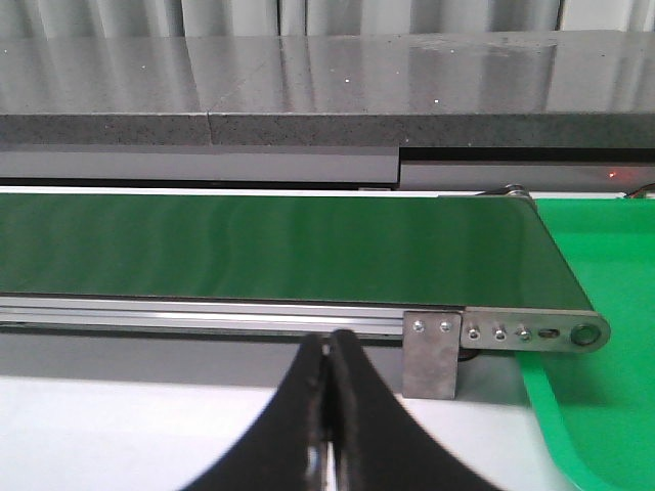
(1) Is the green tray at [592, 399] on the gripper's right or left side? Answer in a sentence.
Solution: To center on the green tray at [592, 399], the arm must translate right.
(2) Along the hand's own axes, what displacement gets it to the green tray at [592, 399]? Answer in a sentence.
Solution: Using the gripper's own axes, the move from the fingertips to the green tray at [592, 399] is 16.5 centimetres to the right, 14.0 centimetres down and 16.8 centimetres forward.
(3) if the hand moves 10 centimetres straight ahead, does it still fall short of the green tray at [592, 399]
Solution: Yes.
